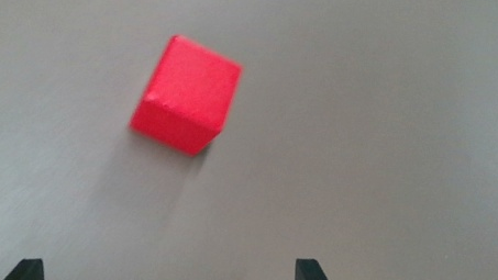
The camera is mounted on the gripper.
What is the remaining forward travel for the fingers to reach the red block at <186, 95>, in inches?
about 3.4 inches
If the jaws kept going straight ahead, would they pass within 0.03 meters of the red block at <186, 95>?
nope
